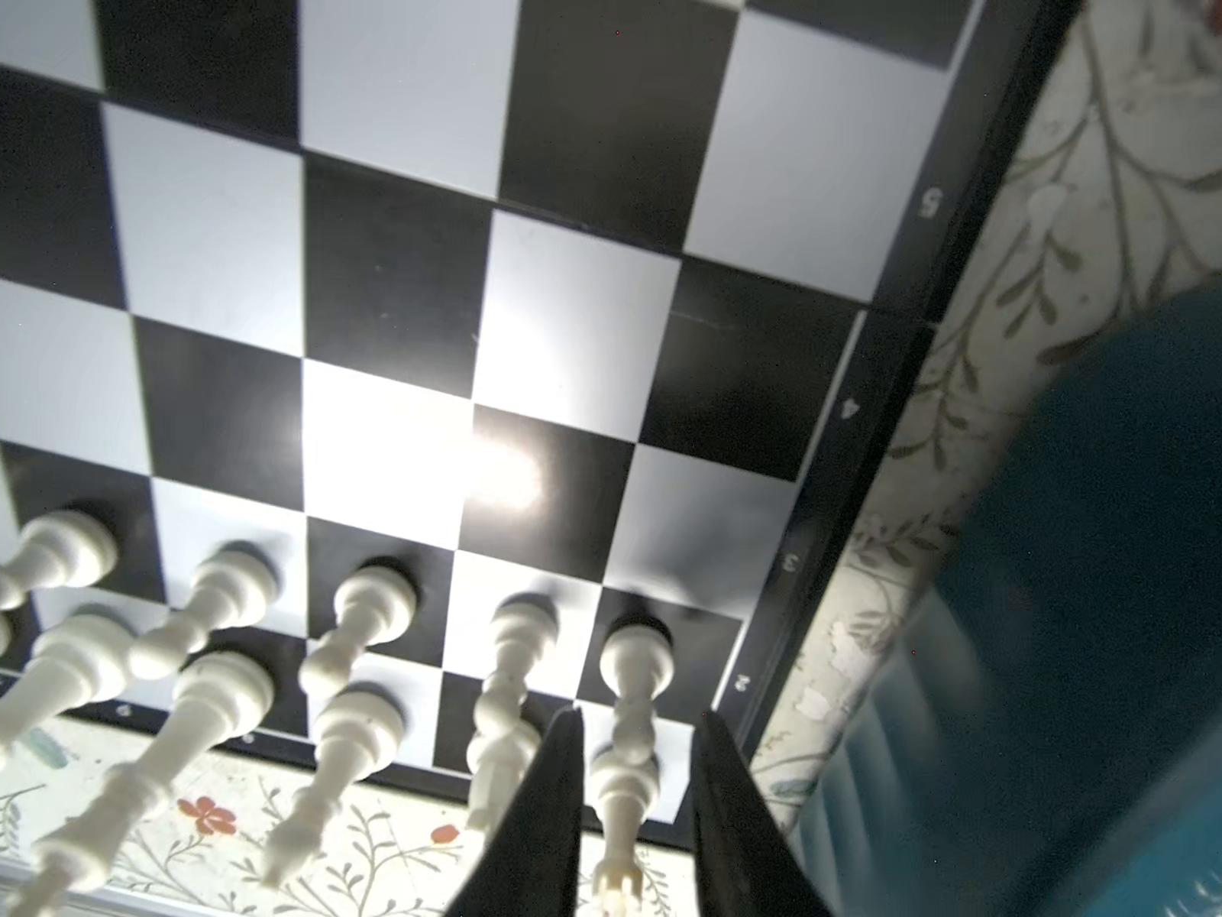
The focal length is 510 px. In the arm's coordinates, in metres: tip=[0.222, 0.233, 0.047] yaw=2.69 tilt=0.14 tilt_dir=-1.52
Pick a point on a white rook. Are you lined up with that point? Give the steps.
White rook: pixel (622, 782)
Where the gripper would land: (636, 724)
Offset right in the picture ≈ -0.004 m
Offset up in the picture ≈ -0.034 m
Picture right, in the arm's axes = (cos(yaw), sin(yaw)) = (cos(2.69), sin(2.69)) = (-0.900, 0.436)
Picture up, in the arm's axes = (-sin(yaw), cos(yaw)) = (-0.436, -0.900)
Move = offset right × picture right + offset up × picture up = -0.004 × (-0.900, 0.436) + (-0.034) × (-0.436, -0.900) = (0.018, 0.029) m
New position = tip + move = (0.222, 0.233) + (0.018, 0.029) = (0.240, 0.262) m
Distance to move = √(0.018² + 0.029²) = 0.034 m
Lined up (within 0.02 m)? 0.034 ≥ 0.02, so no
